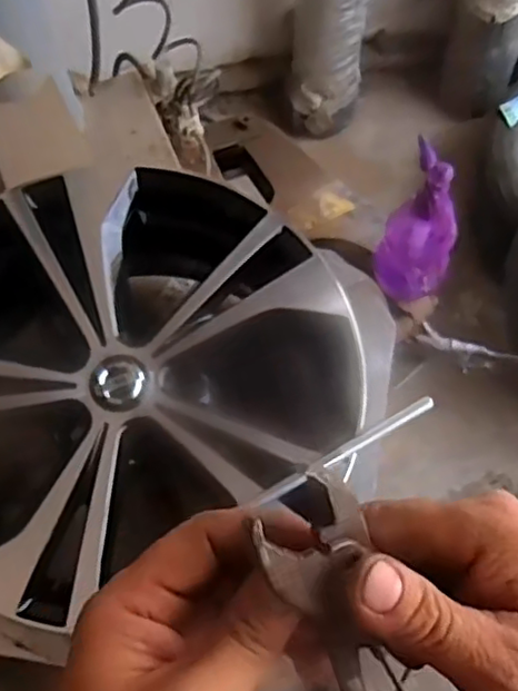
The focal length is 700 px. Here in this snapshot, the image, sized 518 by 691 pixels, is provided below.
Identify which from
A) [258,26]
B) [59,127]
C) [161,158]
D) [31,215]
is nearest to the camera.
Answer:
[31,215]

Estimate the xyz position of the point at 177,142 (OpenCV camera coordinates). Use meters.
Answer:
(-0.140, -0.341, 1.271)

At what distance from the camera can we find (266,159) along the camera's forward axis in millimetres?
1389

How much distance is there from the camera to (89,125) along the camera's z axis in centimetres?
116.5

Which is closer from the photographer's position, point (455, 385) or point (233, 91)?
point (455, 385)

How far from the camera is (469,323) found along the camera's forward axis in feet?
5.22

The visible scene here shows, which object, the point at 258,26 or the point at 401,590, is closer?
the point at 401,590

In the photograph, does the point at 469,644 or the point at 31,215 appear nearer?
the point at 469,644

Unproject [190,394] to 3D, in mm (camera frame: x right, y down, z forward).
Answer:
(-62, 46, 636)

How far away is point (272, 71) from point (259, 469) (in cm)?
144.1

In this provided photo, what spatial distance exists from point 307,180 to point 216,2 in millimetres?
558

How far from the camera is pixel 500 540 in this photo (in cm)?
22.8

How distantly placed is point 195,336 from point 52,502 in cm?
19.4

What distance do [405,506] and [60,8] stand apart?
3.488 feet

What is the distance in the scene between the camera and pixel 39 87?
3.505 feet

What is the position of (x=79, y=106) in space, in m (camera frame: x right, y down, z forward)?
(-0.281, -0.367, 1.168)

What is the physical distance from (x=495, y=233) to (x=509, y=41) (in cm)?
45.2

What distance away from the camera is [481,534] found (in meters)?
0.23

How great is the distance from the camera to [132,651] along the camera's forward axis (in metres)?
0.22

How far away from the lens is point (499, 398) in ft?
4.68

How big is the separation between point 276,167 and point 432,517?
3.963 feet

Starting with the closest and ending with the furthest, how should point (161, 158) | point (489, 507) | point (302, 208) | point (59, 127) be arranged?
point (489, 507)
point (59, 127)
point (161, 158)
point (302, 208)

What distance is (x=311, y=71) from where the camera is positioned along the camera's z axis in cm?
164.1
